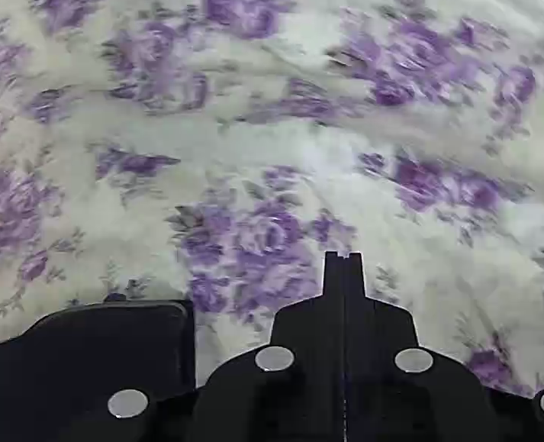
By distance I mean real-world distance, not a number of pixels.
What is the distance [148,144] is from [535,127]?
0.168 metres

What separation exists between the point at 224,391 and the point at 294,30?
16.3cm

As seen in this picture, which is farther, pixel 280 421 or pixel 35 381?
pixel 35 381

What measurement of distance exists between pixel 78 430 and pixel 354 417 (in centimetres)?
4.6

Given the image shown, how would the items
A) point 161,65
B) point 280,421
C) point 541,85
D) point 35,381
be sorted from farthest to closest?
point 161,65
point 35,381
point 541,85
point 280,421

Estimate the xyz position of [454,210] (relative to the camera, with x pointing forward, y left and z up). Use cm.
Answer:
(16.6, -6.7, 0.3)

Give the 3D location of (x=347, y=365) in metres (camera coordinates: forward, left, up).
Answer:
(0.085, -0.013, -0.027)

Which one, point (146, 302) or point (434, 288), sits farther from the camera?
point (146, 302)

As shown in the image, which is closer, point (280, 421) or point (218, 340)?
point (280, 421)

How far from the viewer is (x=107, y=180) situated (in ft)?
0.717

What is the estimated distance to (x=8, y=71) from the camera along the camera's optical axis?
27.5 cm

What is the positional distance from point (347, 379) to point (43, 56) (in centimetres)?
27.8

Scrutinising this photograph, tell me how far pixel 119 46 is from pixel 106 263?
122 millimetres

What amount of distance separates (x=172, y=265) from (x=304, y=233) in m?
0.057

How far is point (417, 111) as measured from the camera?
0.551 ft

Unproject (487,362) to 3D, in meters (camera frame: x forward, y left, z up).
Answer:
(0.149, -0.073, -0.053)

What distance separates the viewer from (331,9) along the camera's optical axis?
7.18 inches

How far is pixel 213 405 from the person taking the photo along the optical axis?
0.233 ft

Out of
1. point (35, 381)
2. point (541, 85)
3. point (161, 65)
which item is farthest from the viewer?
point (161, 65)

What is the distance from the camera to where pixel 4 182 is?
245mm

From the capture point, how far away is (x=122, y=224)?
0.683 ft

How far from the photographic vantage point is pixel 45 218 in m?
0.225

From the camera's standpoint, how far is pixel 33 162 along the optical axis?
24.2cm
